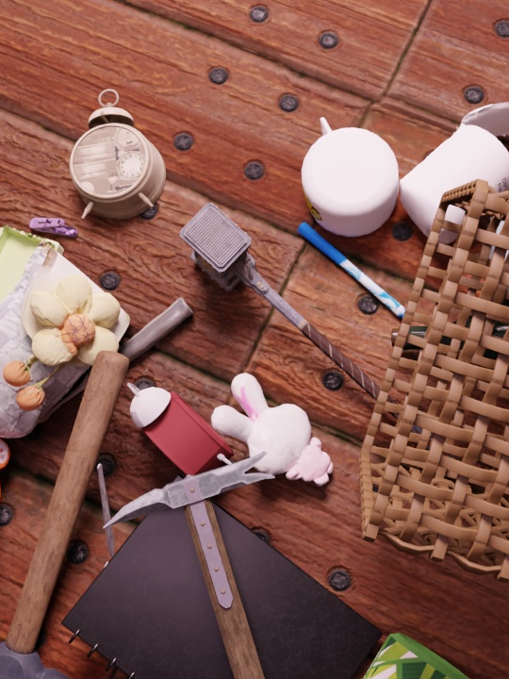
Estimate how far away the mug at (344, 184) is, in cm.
84.9
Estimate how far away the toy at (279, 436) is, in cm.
80.3
